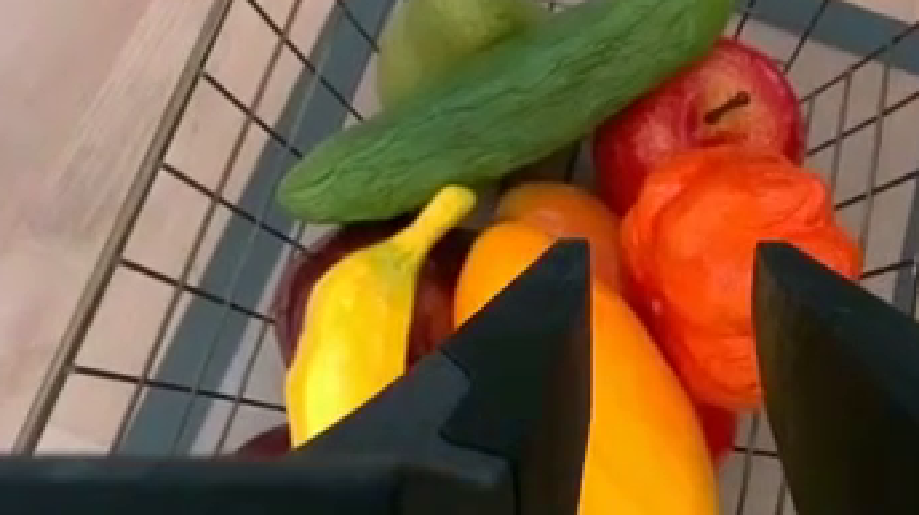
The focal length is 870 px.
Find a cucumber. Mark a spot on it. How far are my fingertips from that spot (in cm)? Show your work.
Where the fingertips would meet: at (672, 289), depth ≈ 11.0 cm
Cucumber: at (527, 94), depth ≈ 27.7 cm
Forward = object depth - fingertip depth = 27.7 - 11.0 = 16.7 cm
Right of the fingertips ≈ -3.1 cm
Down from the fingertips ≈ -3.3 cm
Straight-line distance = √(forward² + right² + down²) = √(16.7² + (-3.1)² + (-3.3)²) = 17.3 cm
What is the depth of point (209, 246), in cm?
34.8
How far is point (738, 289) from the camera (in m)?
0.229
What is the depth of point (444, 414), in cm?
6.4
